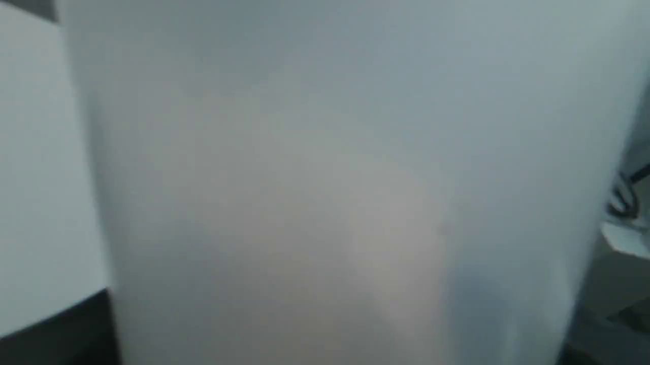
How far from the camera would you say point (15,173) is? It's roughly 297 millimetres from the lens.
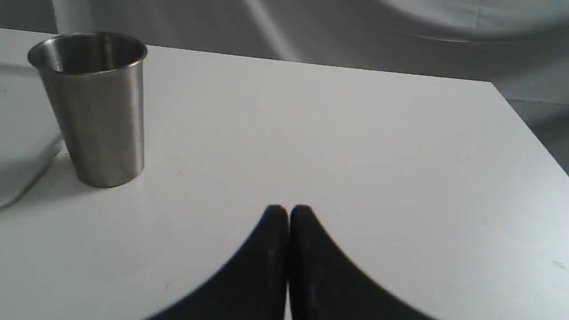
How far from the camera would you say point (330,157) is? It's roughly 420 millimetres from the lens.
